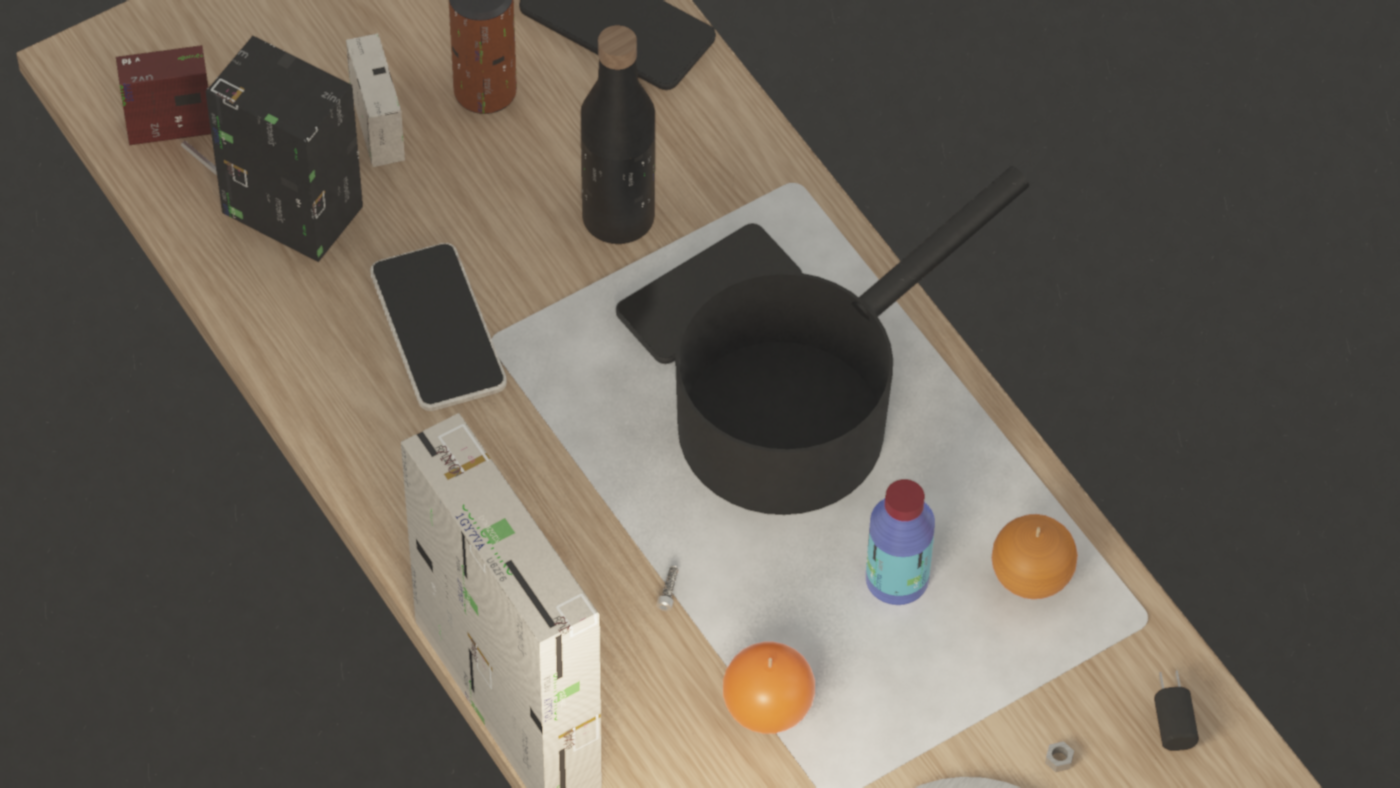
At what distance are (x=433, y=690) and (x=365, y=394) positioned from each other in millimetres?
952

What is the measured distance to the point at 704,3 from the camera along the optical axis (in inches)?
192.40

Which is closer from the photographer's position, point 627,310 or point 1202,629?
point 627,310

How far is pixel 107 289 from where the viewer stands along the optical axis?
15.298 feet

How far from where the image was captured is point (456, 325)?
11.552 feet

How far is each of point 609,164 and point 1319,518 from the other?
1.296m

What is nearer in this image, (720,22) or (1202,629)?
(1202,629)

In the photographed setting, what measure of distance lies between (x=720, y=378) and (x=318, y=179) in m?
0.358

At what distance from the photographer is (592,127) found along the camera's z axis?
3.463 metres

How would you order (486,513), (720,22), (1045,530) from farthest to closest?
(720,22)
(1045,530)
(486,513)

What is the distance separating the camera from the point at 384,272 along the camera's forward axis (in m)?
3.549

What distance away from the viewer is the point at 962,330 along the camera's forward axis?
4647 millimetres

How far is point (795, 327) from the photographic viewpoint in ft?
11.488

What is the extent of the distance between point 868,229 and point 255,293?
0.503m

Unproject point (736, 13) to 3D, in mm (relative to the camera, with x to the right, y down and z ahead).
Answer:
(41, -425, 4880)

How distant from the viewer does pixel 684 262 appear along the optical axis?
355.6cm

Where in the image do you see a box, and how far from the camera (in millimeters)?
(375, 100), 3569 millimeters

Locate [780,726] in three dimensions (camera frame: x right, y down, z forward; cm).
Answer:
(6.1, 25.0, 329.2)

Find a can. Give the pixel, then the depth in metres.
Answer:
(483, 54), 3.577 metres
